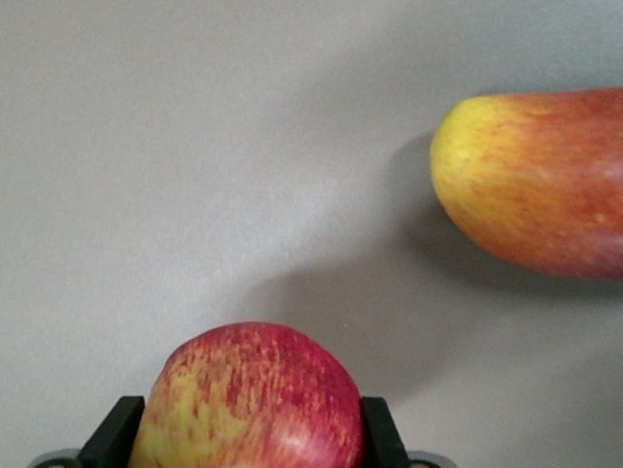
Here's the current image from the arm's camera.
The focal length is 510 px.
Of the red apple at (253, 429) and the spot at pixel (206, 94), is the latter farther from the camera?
Yep.

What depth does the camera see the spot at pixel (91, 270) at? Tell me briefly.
The spot at pixel (91, 270) sits 0.232m from the camera.

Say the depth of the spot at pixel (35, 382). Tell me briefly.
The estimated depth of the spot at pixel (35, 382) from the camera is 0.241m.

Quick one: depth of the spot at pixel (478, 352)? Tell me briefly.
Along the camera's viewing axis, the spot at pixel (478, 352) is 0.218m out.

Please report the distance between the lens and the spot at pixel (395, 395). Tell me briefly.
The distance from the camera to the spot at pixel (395, 395) is 0.223m.

